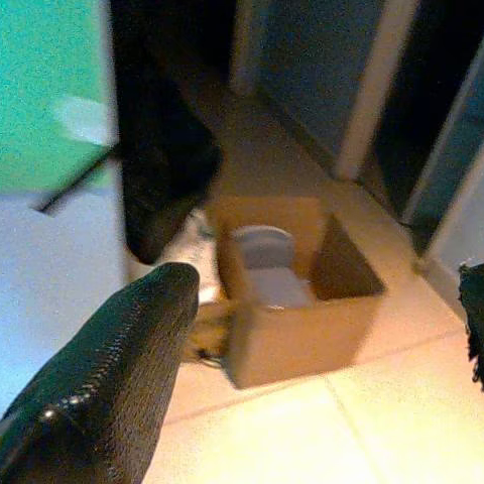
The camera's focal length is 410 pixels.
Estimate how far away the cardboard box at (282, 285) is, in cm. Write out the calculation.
Actual size: about 33.2 cm
Opposite edges: (228, 292), (376, 275)
Apparent size = sqrt((376 - 228)^2 + (292 - 275)^2) = 149 px
Distance from the camera = focal length * actual size / apparent size = 410 * 33.2 / 149 = 91.4 cm
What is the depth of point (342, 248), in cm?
104.2
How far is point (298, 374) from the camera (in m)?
0.955
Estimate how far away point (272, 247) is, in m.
1.020
